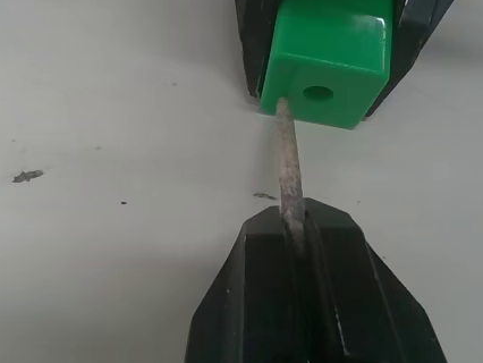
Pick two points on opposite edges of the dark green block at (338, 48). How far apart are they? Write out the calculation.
Real size ≈ 2.7 cm
Opposite edges: (273, 36), (390, 59)
Size in pixels = √((390 - 273)² + (59 - 36)²) = 119 px
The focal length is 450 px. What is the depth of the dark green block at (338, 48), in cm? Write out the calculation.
Distance from the camera = focal length · real size / size in pixels = 450 · 2.7 / 119 = 10.2 cm
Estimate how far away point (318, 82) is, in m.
0.106
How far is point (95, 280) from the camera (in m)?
0.101
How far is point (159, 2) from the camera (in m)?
0.134
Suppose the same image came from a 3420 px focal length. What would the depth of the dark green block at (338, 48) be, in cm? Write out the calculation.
Distance from the camera = focal length · real size / size in pixels = 3420 · 2.7 / 119 = 77.6 cm
